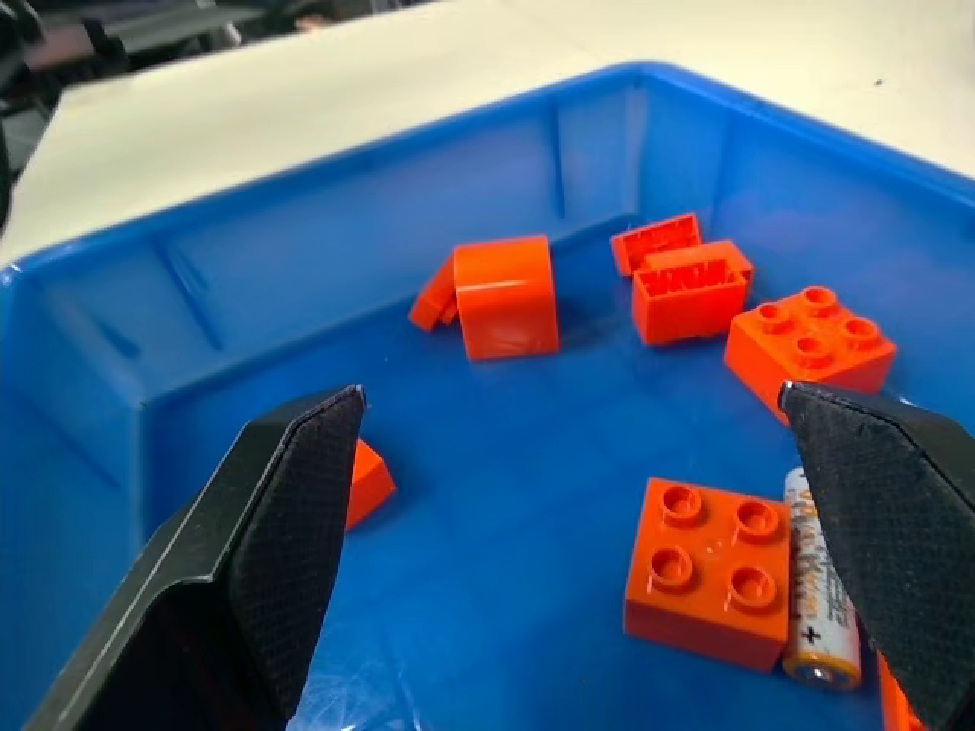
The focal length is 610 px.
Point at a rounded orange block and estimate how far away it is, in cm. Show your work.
Location: (503, 277)
Opposite edges: (499, 242), (512, 355)
Size in the image = sqrt((512 - 499)^2 + (355 - 242)^2) = 114 px
Physical size: about 3.9 cm
Distance = focal length * physical size / size in the image = 610 * 3.9 / 114 = 20.9 cm
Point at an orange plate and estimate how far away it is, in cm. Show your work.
Location: (709, 570)
Opposite edges: (698, 653), (729, 494)
Size in the image = sqrt((729 - 698)^2 + (653 - 494)^2) = 162 px
Physical size: about 3.6 cm
Distance = focal length * physical size / size in the image = 610 * 3.6 / 162 = 13.6 cm
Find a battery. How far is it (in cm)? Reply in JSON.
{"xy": [820, 655], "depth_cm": 12.1}
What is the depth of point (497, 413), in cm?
19.5
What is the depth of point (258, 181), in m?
0.20
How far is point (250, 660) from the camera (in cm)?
6.2
